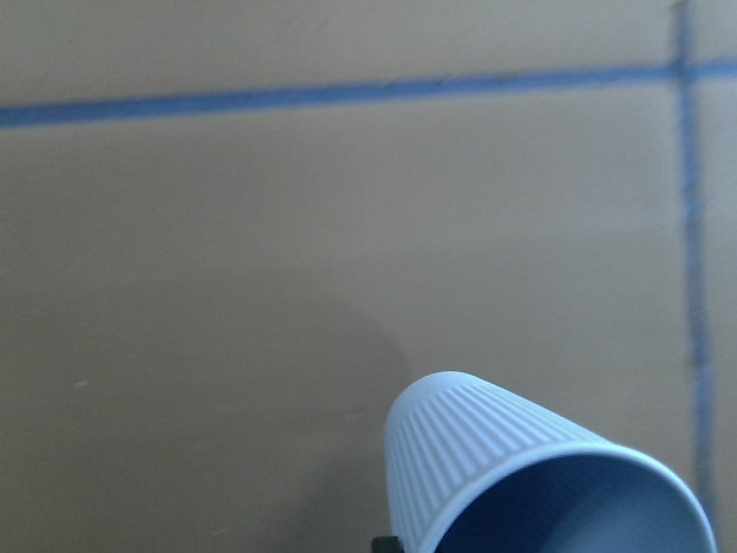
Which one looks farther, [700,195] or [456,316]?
[700,195]

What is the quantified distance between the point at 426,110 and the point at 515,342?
0.138m

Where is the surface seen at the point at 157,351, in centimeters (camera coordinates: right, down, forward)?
(-10.7, 3.8, 27.9)

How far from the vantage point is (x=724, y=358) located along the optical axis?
334mm

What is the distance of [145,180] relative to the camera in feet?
0.914

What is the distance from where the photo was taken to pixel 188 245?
0.282 meters

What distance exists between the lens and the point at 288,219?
29.0cm

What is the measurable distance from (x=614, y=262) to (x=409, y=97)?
153mm

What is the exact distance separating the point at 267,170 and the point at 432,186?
90mm

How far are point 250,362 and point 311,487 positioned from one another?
0.074m

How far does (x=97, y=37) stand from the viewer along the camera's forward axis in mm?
275

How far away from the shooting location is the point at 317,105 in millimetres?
293

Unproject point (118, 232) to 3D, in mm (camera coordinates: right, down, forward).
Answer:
(-126, -22, 276)

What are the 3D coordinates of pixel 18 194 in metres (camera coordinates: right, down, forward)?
(-0.172, -0.040, 0.268)

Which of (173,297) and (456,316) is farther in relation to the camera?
(456,316)

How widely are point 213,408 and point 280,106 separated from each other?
16.1cm

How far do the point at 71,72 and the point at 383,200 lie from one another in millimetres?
169

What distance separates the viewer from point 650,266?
32.5 centimetres

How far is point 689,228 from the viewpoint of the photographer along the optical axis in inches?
12.98

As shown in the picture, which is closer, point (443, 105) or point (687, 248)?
point (443, 105)

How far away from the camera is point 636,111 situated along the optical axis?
32.4cm
